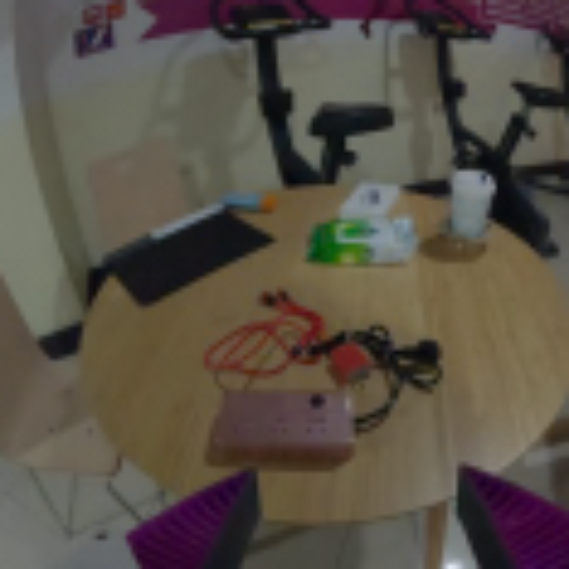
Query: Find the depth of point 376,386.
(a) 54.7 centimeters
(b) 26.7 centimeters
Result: a
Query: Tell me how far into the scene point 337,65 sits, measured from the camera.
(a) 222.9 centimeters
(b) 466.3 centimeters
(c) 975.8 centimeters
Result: a
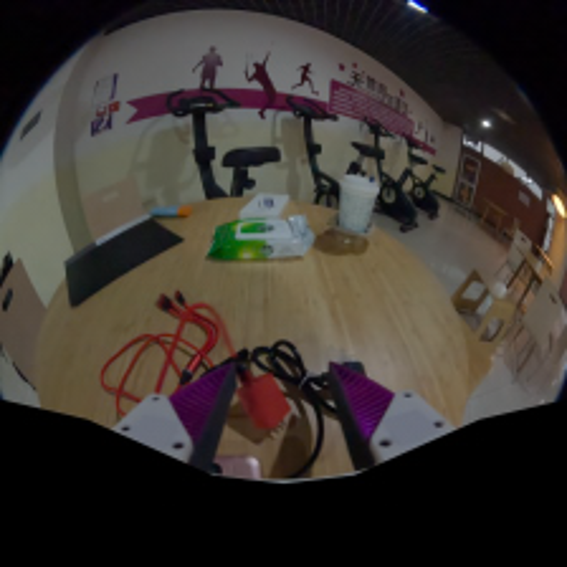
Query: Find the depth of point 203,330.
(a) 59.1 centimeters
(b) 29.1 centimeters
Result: b
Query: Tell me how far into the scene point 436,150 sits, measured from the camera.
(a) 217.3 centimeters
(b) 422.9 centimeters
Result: b
